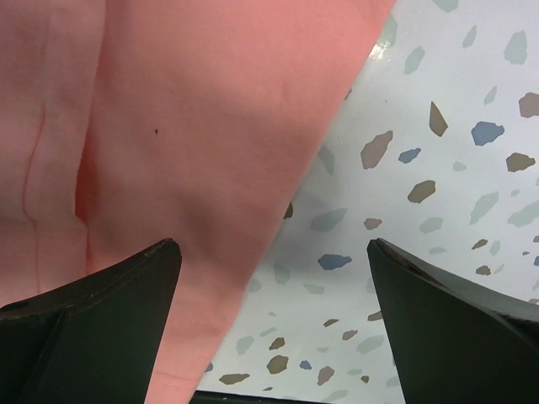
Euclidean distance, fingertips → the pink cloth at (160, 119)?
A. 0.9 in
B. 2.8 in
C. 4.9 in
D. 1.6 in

B

